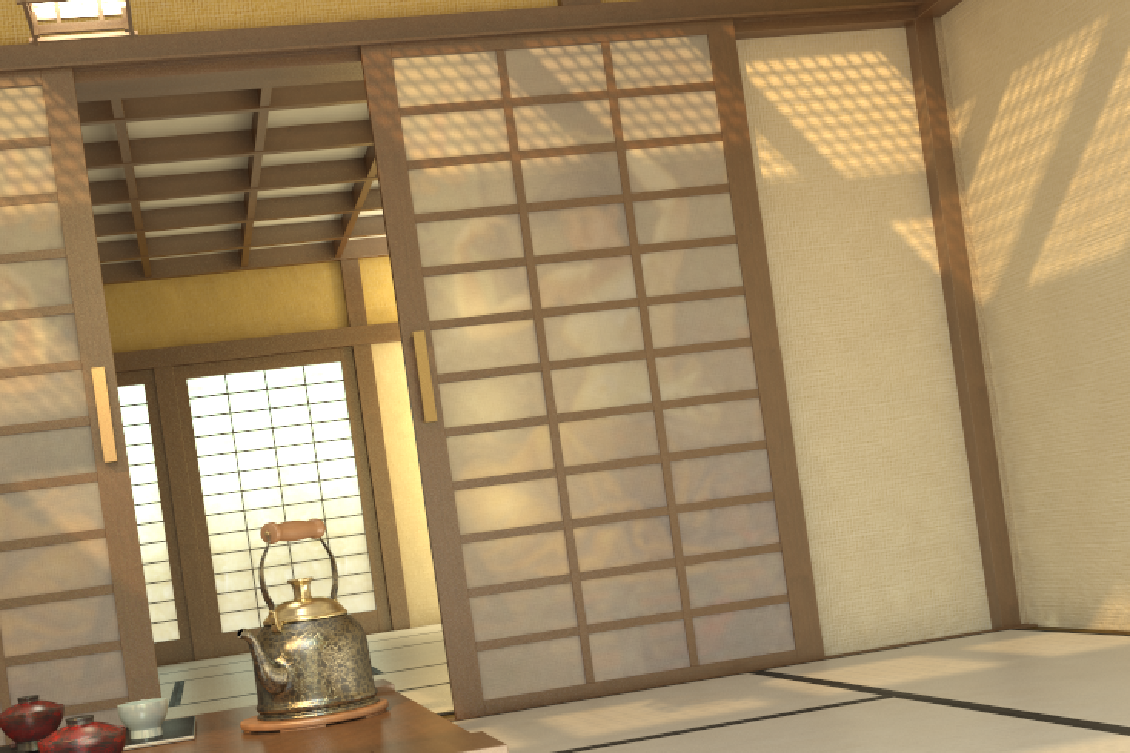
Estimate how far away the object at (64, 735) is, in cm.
219.1
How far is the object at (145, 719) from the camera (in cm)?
204.9
